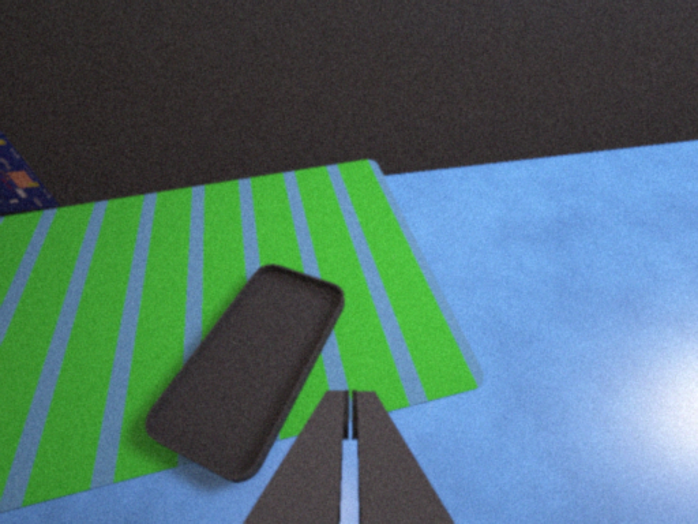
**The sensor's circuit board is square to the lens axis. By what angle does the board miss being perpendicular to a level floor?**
~49 degrees

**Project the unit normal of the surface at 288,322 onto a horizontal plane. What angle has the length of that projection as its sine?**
~0 degrees

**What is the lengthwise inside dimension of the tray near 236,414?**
~16 centimeters

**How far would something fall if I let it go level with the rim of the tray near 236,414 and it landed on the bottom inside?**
~1 centimeter

